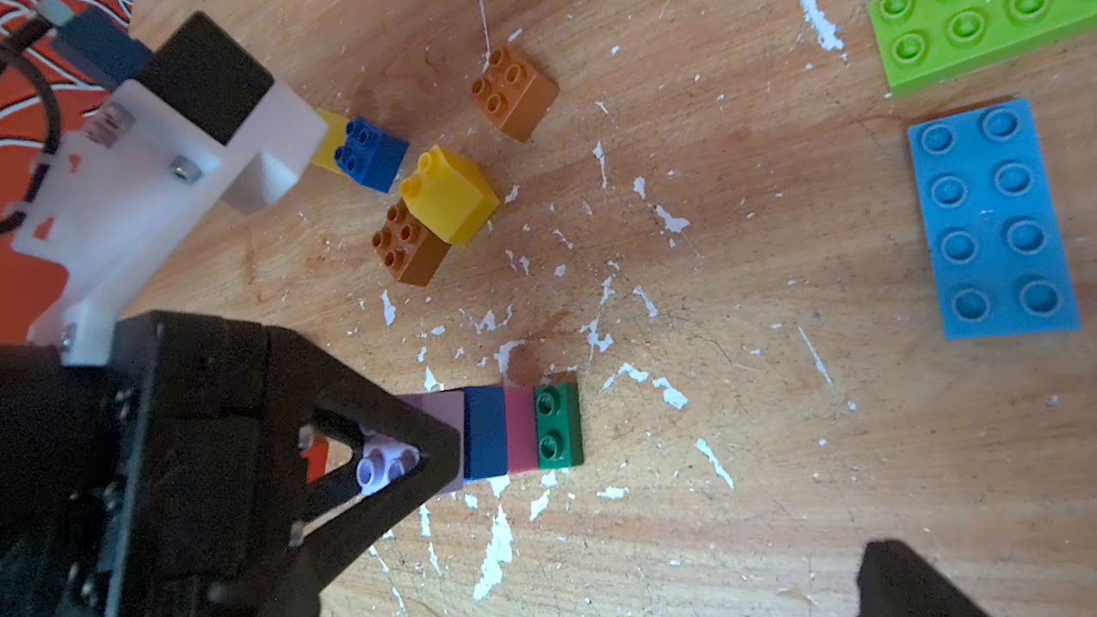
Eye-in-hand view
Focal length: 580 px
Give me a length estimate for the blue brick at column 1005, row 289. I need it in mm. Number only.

64

